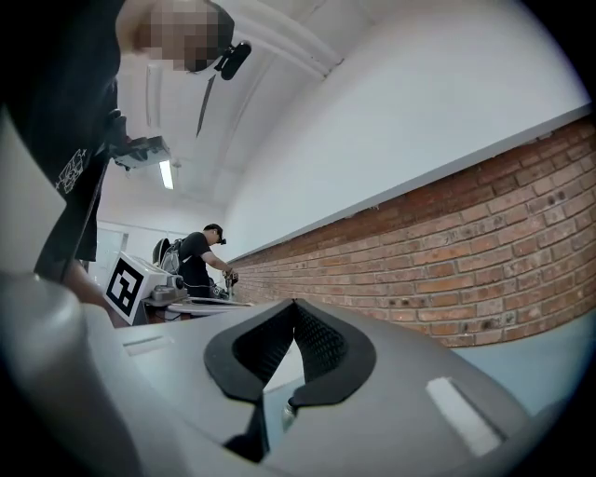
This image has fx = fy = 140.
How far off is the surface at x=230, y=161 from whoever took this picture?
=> Estimated at 2.25 m.
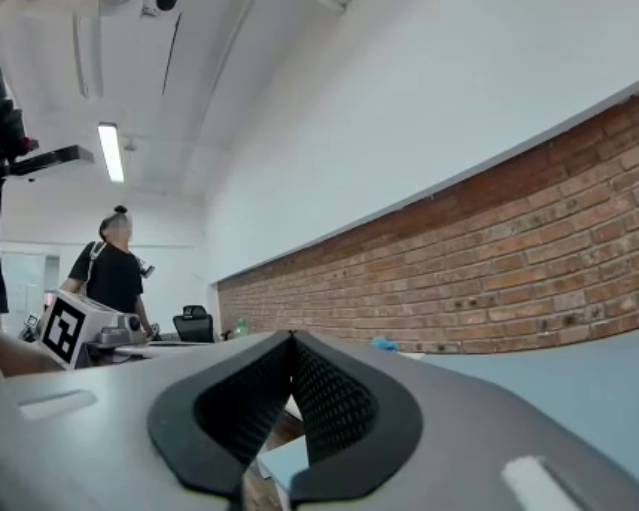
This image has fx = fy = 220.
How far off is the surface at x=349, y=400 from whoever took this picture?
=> Estimated at 0.07 m.
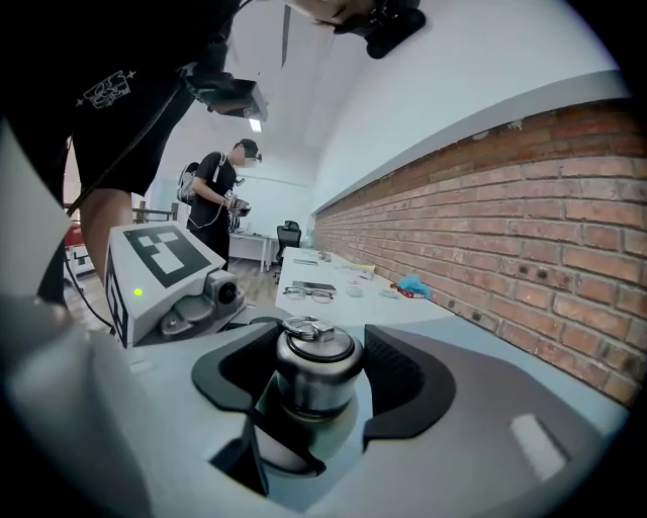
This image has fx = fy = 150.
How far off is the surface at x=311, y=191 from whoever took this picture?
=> Estimated at 3.56 m.
